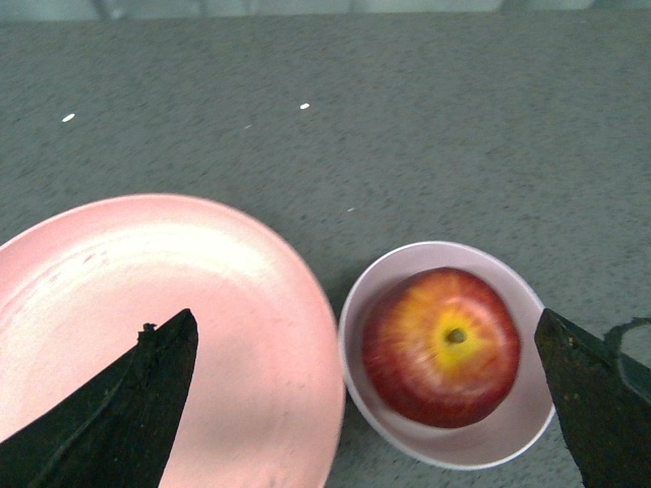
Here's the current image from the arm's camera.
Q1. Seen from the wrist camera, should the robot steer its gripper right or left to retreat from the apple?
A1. left

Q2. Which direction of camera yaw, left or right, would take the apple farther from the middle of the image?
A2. left

